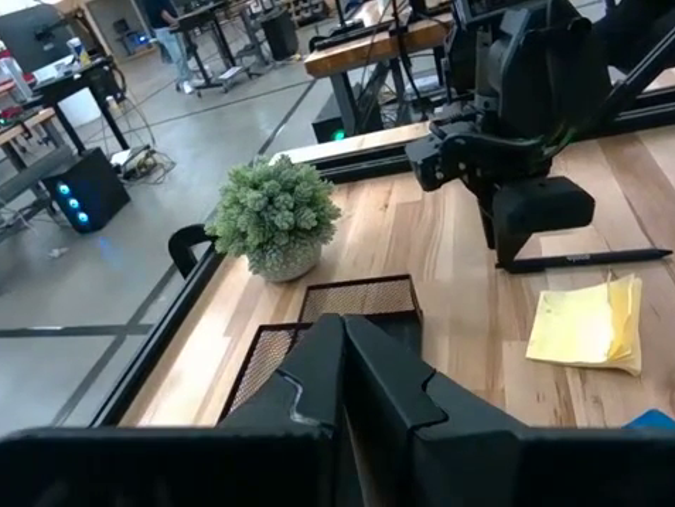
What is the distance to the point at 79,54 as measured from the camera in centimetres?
379.4

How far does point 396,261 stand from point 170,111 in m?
5.251

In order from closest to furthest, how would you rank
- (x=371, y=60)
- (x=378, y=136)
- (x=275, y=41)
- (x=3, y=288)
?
(x=378, y=136) < (x=371, y=60) < (x=3, y=288) < (x=275, y=41)

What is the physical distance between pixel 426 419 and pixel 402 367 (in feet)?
0.054

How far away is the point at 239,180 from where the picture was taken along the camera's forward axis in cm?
49.7

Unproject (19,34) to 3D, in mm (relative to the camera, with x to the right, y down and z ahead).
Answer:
(-2491, -1713, 3407)

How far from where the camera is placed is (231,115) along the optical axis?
4644 millimetres

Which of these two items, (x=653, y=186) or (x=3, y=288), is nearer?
(x=653, y=186)

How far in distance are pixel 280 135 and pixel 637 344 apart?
11.722 ft

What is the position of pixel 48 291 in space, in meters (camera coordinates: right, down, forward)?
(-1.809, 0.235, 2.739)

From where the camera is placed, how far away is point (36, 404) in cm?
189.0

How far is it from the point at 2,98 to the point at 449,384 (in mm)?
4531

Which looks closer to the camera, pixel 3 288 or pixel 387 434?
pixel 387 434

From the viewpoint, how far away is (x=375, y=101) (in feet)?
6.657

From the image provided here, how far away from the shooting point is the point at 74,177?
3217 mm

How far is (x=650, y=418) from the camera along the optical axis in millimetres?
301

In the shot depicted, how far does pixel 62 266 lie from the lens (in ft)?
9.748

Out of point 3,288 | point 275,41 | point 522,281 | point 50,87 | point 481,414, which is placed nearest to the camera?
point 481,414

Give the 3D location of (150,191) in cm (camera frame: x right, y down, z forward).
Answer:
(-152.1, -50.1, 363.3)

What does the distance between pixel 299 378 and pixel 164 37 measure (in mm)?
5936

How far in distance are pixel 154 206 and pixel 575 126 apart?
3375mm

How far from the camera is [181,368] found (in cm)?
47.8

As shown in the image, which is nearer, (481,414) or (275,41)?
(481,414)
